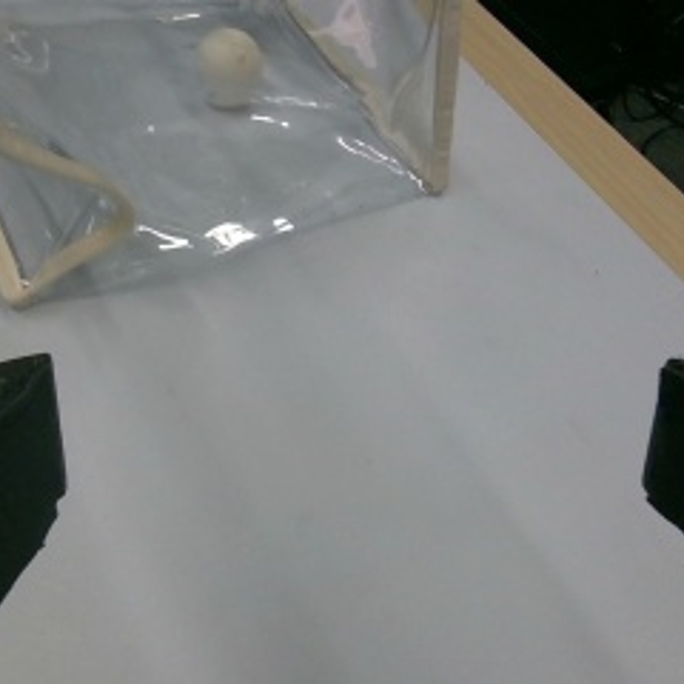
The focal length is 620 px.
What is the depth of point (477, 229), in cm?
35.6
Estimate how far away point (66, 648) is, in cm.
21.1
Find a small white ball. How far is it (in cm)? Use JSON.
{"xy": [229, 49], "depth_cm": 38.4}
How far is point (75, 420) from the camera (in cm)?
25.5
